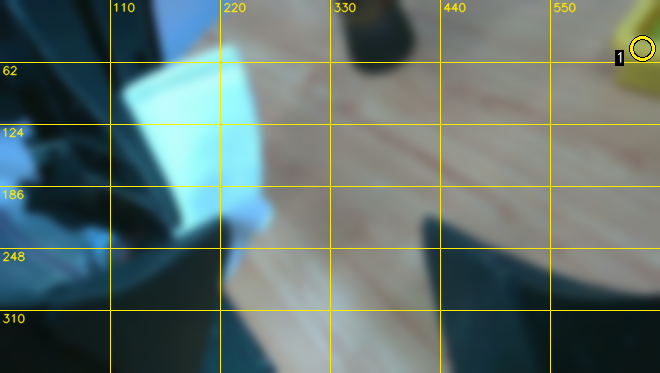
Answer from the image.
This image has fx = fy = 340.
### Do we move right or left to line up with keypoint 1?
Right.

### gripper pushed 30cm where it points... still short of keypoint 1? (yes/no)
No.

